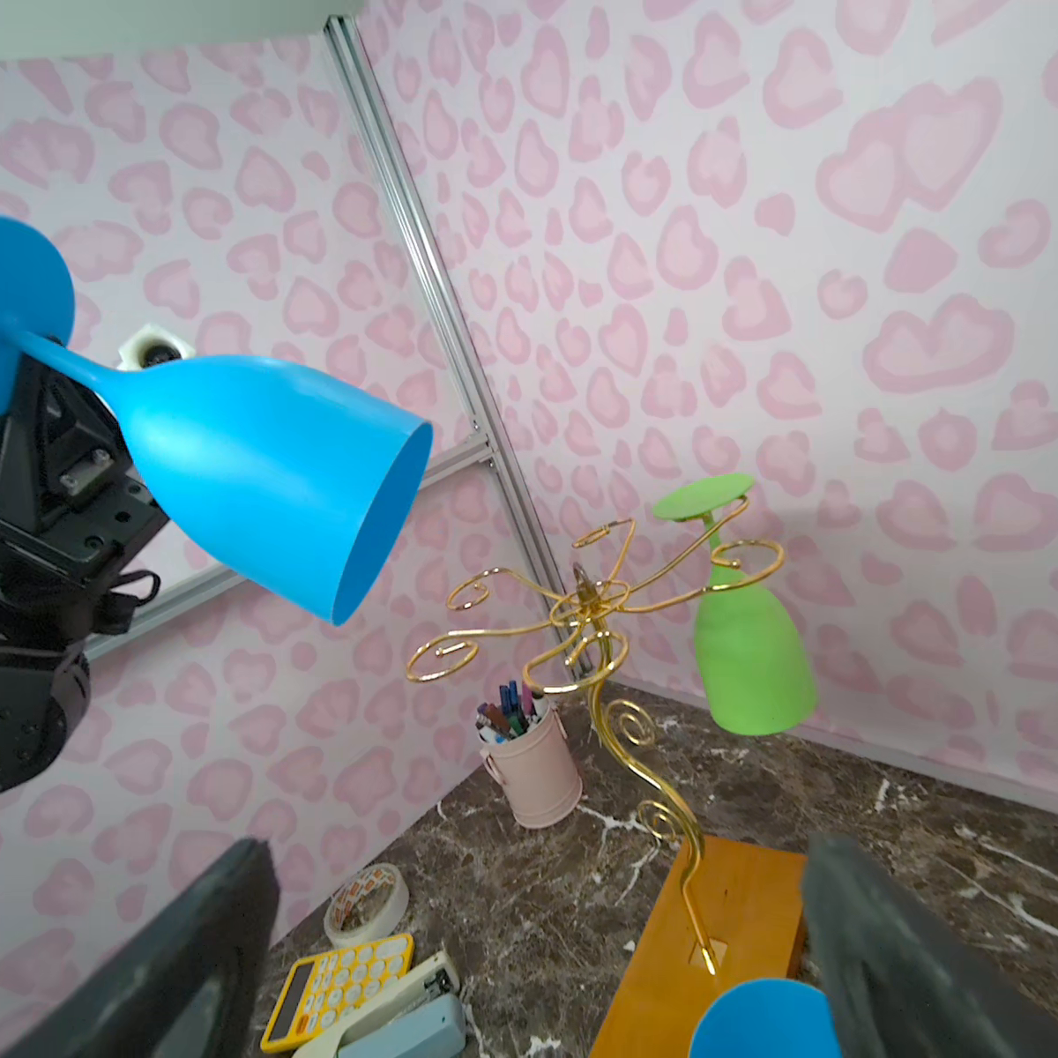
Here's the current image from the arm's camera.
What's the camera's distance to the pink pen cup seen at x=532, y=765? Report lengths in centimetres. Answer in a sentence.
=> From the viewpoint of this photo, the pink pen cup seen at x=532, y=765 is 67.9 cm away.
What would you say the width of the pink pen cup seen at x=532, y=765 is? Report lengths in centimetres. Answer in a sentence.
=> Width-wise, the pink pen cup seen at x=532, y=765 comes in at 8.7 cm.
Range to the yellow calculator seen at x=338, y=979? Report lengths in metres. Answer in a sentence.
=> The z-distance from the camera to the yellow calculator seen at x=338, y=979 is 0.598 m.
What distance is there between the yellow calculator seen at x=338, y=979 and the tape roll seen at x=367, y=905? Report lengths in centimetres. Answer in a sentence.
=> The yellow calculator seen at x=338, y=979 and the tape roll seen at x=367, y=905 sit about 9.5 cm from each other.
